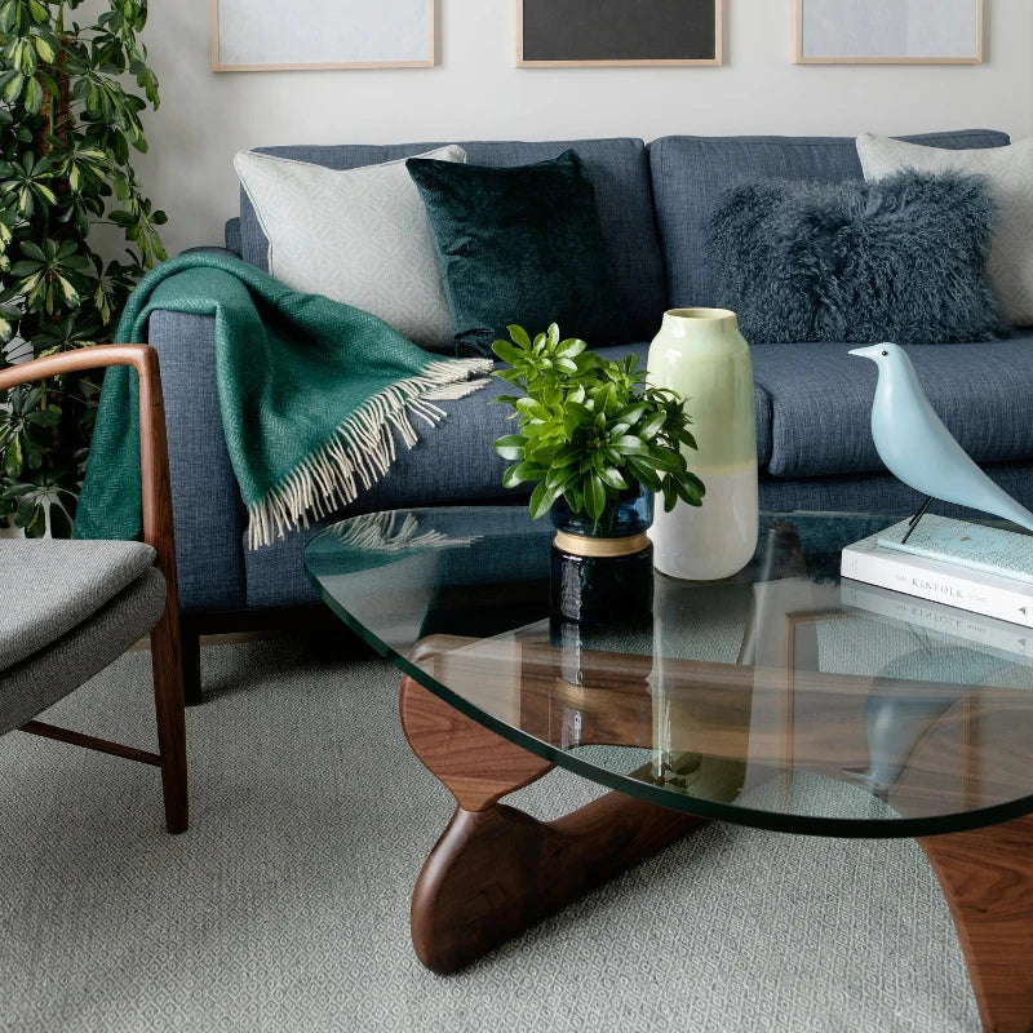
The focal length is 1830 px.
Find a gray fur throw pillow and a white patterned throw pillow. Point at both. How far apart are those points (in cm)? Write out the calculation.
Gray fur throw pillow: pixel (859, 260), depth ≈ 349.5 cm
White patterned throw pillow: pixel (353, 239), depth ≈ 342.8 cm
Offset in the image plane ≈ 96.4 cm
Depth offset = 349.5 − 342.8 = 6.7 cm
Total distance = √(offset in the image plane² + depth offset²) = √(96.4² + 6.7²) = 96.6 cm
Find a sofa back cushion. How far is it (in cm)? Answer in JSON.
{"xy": [607, 185], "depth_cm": 374.5}
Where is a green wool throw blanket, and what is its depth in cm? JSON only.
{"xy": [273, 397], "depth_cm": 303.3}
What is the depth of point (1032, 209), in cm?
370.8
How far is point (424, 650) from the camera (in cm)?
229.0
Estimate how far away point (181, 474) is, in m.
2.954
